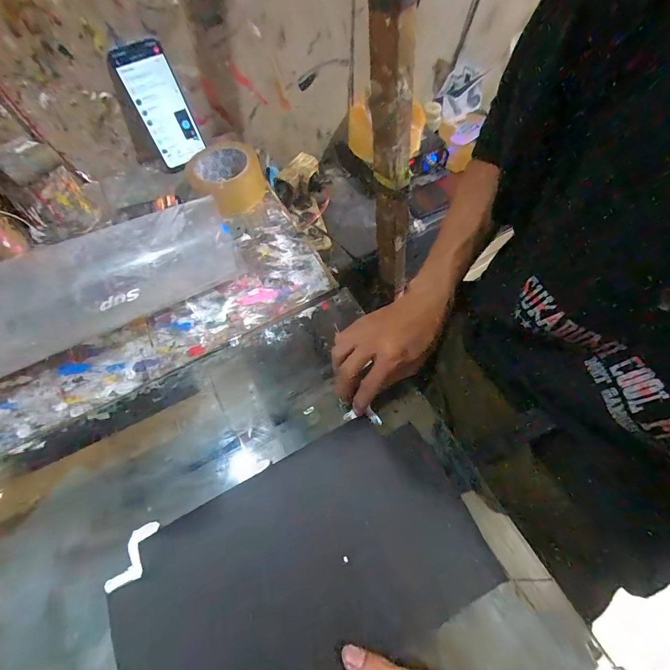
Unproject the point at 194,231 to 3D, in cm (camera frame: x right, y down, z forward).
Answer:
(-17.0, -12.5, 42.3)

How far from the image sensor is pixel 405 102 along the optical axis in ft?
1.437

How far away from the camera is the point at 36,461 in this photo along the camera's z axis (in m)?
0.374

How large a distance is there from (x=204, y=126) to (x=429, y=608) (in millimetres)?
749

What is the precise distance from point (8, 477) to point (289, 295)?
1.176 feet

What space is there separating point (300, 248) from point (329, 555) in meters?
0.371

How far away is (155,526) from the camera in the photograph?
0.341 metres

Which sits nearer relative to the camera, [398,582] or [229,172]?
[398,582]

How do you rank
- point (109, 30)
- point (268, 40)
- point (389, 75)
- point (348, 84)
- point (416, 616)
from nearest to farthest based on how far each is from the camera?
point (416, 616), point (389, 75), point (109, 30), point (268, 40), point (348, 84)

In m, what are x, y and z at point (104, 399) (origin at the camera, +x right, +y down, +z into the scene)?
(-0.268, 0.075, 0.404)

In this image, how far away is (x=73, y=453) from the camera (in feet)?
1.243

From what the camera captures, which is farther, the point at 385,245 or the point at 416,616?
the point at 385,245

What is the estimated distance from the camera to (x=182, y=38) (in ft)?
1.618

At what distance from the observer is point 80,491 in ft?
1.190

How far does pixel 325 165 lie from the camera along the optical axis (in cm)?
73.7

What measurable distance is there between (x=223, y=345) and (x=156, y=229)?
0.158 meters

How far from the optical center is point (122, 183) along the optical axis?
574mm

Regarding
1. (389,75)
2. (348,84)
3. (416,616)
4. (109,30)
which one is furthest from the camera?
(348,84)

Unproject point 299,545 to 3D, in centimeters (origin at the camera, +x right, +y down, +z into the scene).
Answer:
(-3.5, 20.9, 34.6)

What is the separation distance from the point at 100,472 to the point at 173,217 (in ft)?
0.971

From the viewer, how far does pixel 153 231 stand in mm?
413

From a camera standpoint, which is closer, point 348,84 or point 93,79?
point 93,79

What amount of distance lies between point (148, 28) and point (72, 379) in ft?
1.592
